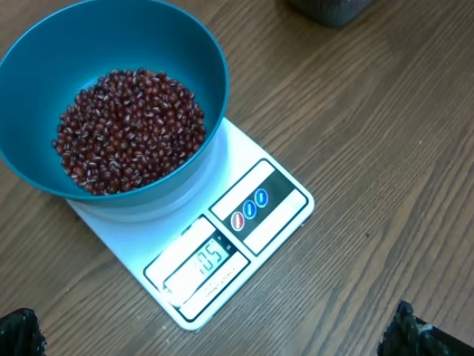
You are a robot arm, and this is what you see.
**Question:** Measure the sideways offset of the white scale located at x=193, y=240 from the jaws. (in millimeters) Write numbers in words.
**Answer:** Left twenty millimetres.

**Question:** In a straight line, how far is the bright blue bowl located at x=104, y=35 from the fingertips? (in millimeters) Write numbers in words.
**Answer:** Two hundred eighty millimetres.

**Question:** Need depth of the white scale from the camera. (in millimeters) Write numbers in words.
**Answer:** Two hundred ninety-three millimetres.

